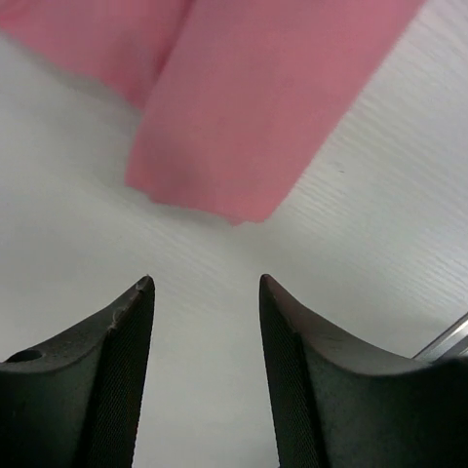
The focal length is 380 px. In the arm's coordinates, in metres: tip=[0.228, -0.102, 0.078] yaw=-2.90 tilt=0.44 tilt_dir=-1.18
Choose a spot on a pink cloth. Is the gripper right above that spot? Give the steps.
Pink cloth: pixel (242, 85)
Spot straight below the gripper: (213, 213)
Offset right in the image ≈ 0.014 m
Offset up in the image ≈ 0.069 m
Image right, in the arm's axes = (cos(yaw), sin(yaw)) = (cos(-2.90), sin(-2.90)) = (-0.971, -0.239)
Image up, in the arm's axes = (-sin(yaw), cos(yaw)) = (0.239, -0.971)
Move = offset right · image right + offset up · image up = 0.014 · (-0.971, -0.239) + 0.069 · (0.239, -0.971) = (0.003, -0.070) m
Target = tip + move = (0.228, -0.102) + (0.003, -0.070) = (0.231, -0.172) m
Distance to move = √(0.003² + (-0.070)²) = 0.070 m
Lined up (within 0.02 m)? 0.070 ≥ 0.02, so no
